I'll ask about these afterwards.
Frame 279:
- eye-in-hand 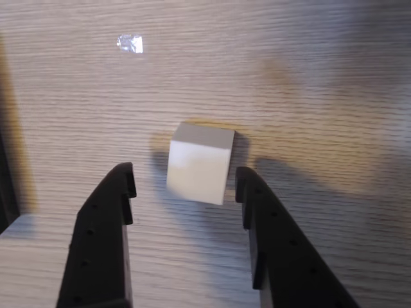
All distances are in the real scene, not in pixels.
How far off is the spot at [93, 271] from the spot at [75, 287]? I get 7 millimetres.
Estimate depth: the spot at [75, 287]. It's 62 millimetres away.
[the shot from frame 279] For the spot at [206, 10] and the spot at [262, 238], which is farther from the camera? It's the spot at [206, 10].
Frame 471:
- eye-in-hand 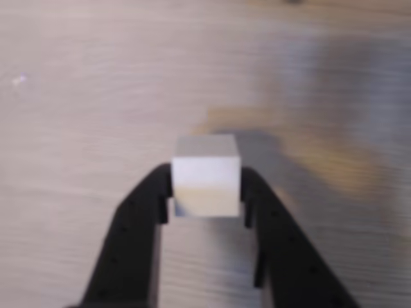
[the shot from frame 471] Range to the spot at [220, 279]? Approximately 173 millimetres.
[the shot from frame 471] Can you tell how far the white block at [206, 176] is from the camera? Around 111 millimetres.
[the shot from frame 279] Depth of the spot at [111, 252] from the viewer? Close to 74 millimetres.
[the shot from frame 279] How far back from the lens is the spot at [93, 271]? It's roughly 68 millimetres from the lens.
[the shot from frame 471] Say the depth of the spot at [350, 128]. I'd say 147 millimetres.
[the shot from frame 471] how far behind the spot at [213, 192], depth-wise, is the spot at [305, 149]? Depth difference is 40 millimetres.
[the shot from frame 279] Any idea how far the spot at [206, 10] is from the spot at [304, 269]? roughly 119 millimetres
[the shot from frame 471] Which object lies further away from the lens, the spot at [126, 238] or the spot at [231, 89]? the spot at [231, 89]
